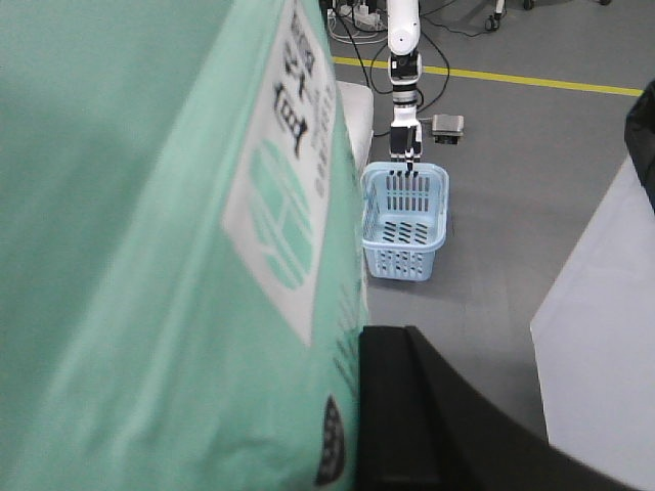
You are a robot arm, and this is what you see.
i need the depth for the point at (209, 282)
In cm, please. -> Estimated at 6.6 cm.
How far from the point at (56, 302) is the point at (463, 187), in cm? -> It's about 180.5 cm.
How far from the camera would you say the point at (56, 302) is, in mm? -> 65 mm.
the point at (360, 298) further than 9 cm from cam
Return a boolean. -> True
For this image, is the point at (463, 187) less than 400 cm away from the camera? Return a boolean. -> True
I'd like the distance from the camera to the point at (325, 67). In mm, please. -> 123 mm from the camera.
